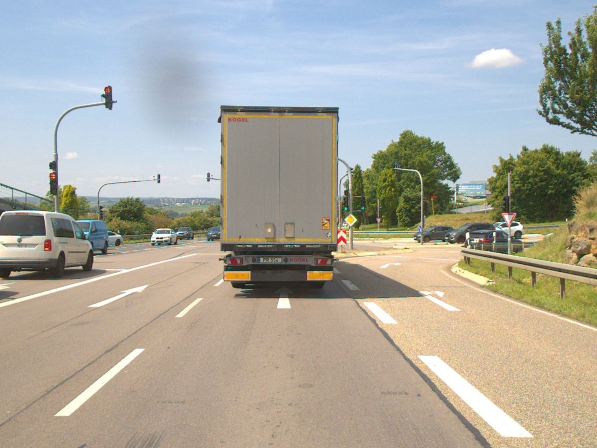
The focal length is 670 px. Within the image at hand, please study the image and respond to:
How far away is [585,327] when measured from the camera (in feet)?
35.6

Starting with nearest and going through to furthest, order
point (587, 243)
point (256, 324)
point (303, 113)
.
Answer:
point (256, 324)
point (303, 113)
point (587, 243)

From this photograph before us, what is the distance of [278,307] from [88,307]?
3.61 meters

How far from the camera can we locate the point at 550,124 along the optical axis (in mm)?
19447

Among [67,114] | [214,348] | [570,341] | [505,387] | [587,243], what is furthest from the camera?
[67,114]

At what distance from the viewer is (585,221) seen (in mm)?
19629

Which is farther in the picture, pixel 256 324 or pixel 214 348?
pixel 256 324

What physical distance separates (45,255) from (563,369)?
49.2 feet

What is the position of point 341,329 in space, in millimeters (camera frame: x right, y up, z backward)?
(667, -1533, -10325)

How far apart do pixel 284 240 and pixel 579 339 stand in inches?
252

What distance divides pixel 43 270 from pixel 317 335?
12404mm

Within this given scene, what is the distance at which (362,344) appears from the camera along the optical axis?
901 cm

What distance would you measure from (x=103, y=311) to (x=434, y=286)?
9.30m

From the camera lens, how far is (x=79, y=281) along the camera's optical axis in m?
18.5

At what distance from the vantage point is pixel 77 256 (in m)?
20.9

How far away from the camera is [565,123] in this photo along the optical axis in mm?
19436

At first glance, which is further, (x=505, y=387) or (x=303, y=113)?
(x=303, y=113)

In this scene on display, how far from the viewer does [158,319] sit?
36.5ft

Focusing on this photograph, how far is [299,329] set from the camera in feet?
34.1

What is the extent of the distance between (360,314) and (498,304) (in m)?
3.51

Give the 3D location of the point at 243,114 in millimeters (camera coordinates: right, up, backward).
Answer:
(-1152, 2201, -14165)

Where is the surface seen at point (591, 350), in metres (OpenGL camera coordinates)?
(3.80, -1.56, -8.72)

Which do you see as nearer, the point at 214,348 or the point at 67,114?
the point at 214,348
